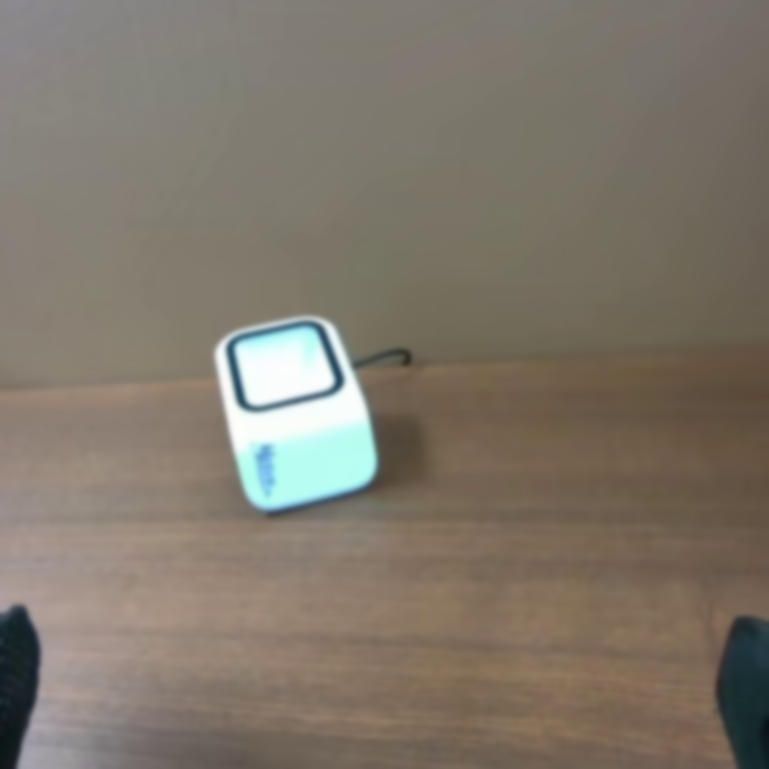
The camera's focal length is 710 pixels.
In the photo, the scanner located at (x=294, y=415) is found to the left of the gripper.
